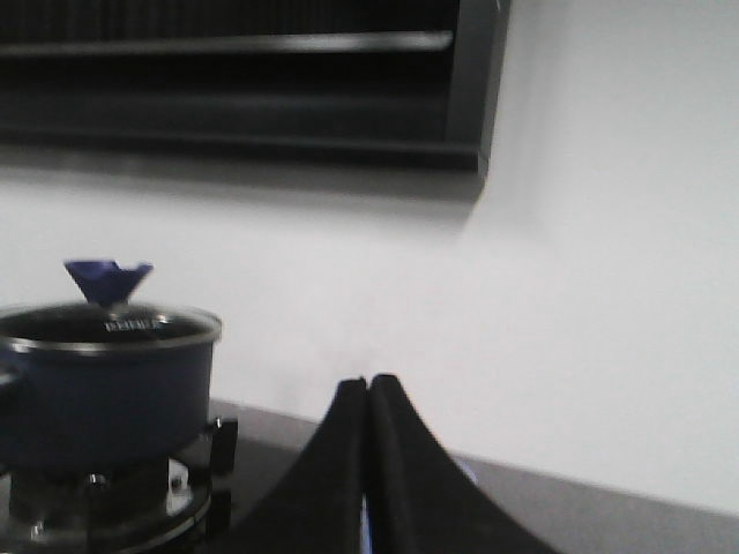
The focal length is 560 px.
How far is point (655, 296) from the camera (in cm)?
55.3
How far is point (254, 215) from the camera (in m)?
0.70
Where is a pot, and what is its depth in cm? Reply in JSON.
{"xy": [106, 375], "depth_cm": 36.0}
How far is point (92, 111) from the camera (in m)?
0.75
